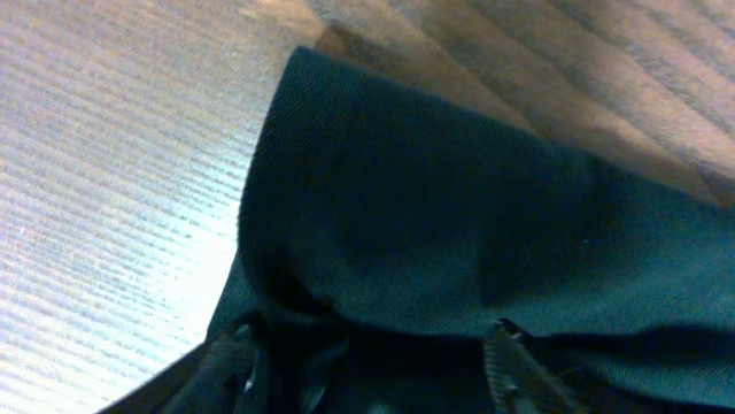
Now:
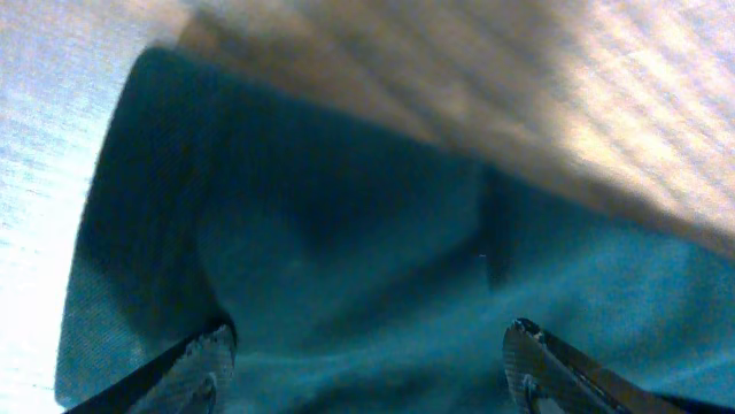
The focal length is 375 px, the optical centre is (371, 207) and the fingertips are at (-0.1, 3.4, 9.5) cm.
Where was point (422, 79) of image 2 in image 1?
[519, 77]
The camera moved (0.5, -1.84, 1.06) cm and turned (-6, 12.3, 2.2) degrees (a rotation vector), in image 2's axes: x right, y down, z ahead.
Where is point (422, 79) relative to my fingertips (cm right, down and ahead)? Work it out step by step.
Match in image 1: (519, 77)
Lens distortion: small
With the camera's turn undone = (519, 77) rotated by (6, -12.3, -2.2) degrees = (431, 36)
Disparity in y = 36 - 79 = -43 px
Pixels from centre = 36 - 207 = -171 px
Depth = (focal length * move down - pixels from centre * move ahead) / disparity = (375 * (-1.84) - (-171) * 1.06) / (-43) = (-690 - (-181.26)) / (-43) = -508.74 / (-43) = 11.8 cm
Right of the camera = (x - centre x) * depth / focal length = (422 - 371) * 11.8 / 375 = 1.6 cm
Down from the camera = (y - centre y) * depth / focal length = (79 - 207) * 11.8 / 375 = -4.0 cm
From the fingertips = (right, down, depth) - fingertips = (1.6, -4.0, 11.8) - (-0.1, 3.4, 9.5) = (1.7, -7.4, 2.3) cm
Between the fingers? no
